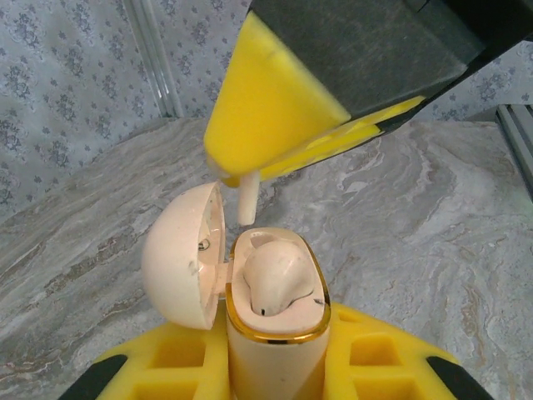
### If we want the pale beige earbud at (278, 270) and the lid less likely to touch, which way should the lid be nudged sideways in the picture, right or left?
left

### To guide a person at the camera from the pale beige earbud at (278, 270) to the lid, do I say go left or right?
left

